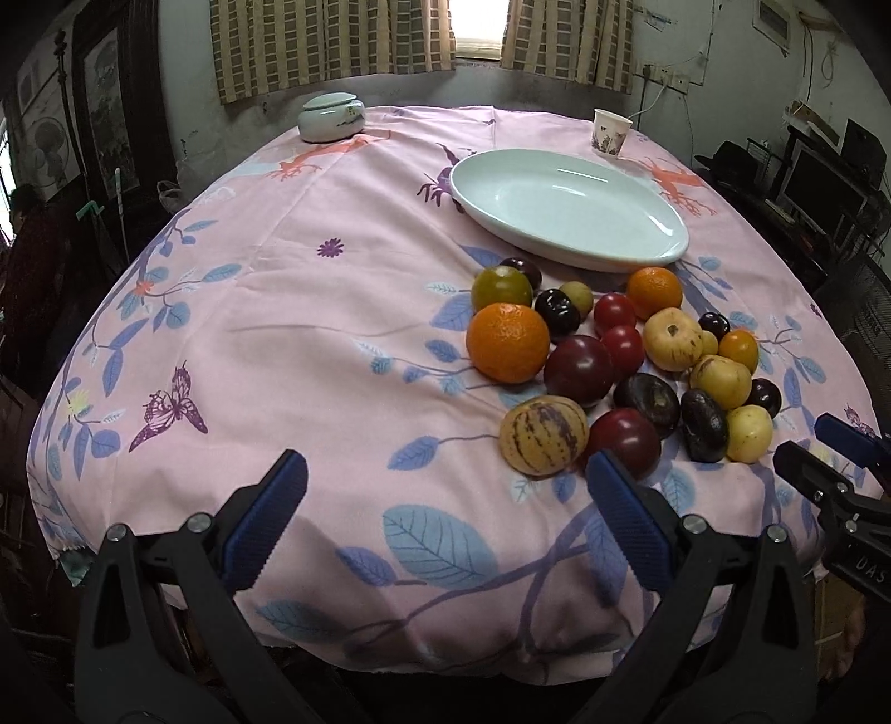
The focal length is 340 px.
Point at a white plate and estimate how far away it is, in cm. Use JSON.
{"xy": [567, 209], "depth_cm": 33.1}
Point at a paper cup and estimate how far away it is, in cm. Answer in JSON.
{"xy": [611, 129], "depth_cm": 44.7}
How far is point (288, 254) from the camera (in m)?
0.283
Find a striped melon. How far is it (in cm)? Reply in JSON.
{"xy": [543, 436], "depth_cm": 13.8}
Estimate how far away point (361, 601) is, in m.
0.109
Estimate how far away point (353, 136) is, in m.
0.546
